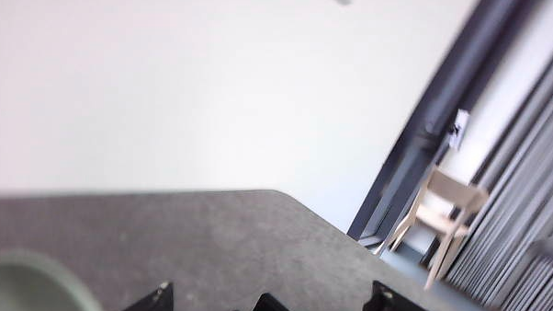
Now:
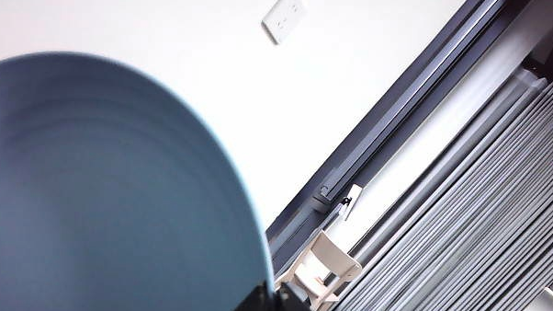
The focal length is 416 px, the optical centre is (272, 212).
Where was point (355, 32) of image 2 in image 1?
out of view
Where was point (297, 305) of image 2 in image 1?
on the gripper
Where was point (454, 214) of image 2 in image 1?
out of view
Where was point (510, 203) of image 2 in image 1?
out of view
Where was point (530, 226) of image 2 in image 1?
out of view
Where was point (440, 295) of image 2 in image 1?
out of view
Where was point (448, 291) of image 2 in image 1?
out of view
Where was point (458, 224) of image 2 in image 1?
out of view
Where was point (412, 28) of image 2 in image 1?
out of view
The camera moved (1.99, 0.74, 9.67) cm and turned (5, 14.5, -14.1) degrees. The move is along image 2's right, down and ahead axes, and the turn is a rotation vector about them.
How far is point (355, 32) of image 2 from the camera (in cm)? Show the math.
Same point in image 1: out of view, so can't triangulate
Depth ≈ 107.4 cm
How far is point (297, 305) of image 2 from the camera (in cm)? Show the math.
Same point in image 1: it moves with the camera, so can't triangulate
Depth ≈ 11.2 cm
